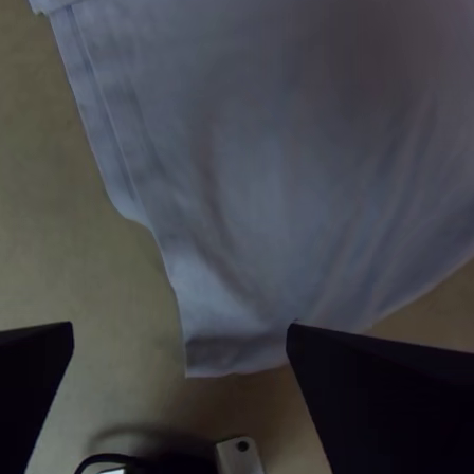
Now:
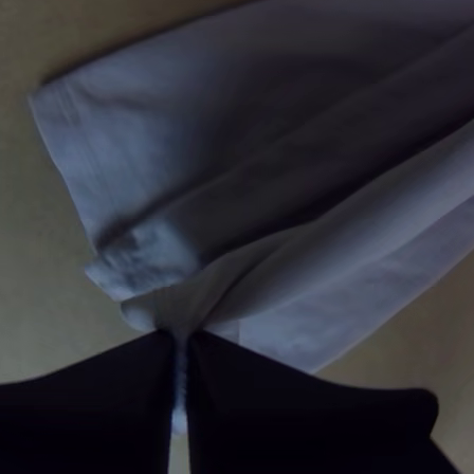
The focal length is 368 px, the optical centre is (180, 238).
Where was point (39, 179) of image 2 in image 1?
out of view
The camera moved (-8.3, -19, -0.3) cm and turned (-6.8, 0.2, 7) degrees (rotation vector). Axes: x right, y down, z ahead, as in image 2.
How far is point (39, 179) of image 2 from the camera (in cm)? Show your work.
In image 1: out of view, so can't triangulate
Estimated depth: about 17.7 cm
